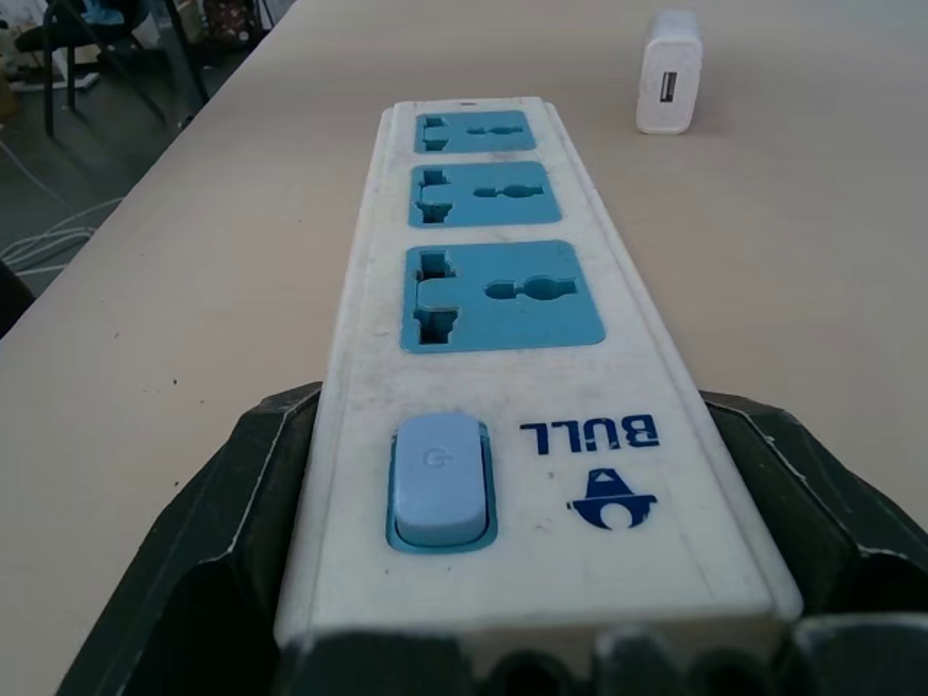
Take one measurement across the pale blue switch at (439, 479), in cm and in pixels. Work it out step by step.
True size ≈ 1.1 cm
Endpoints: (393, 482), (482, 477)
Size in pixels = √((482 - 393)² + (482 - 477)²) = 89 px
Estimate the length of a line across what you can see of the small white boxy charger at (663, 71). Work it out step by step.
True size ≈ 2.3 cm
Endpoints: (643, 69), (699, 76)
Size in pixels = √((699 - 643)² + (76 - 69)²) = 56 px
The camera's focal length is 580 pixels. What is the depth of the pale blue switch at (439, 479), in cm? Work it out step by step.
Distance = focal length × true size / size in pixels = 580 × 1.1 / 89 = 7.2 cm
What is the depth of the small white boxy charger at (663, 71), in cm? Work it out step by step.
Distance = focal length × true size / size in pixels = 580 × 2.3 / 56 = 23.8 cm
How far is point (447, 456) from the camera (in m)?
0.071
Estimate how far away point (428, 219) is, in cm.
13.0
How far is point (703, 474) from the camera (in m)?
0.071
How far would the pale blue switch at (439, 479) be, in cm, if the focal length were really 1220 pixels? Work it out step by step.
Distance = focal length × true size / size in pixels = 1220 × 1.1 / 89 = 15.1 cm
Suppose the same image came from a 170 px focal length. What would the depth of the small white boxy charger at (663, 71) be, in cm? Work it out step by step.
Distance = focal length × true size / size in pixels = 170 × 2.3 / 56 = 7.0 cm
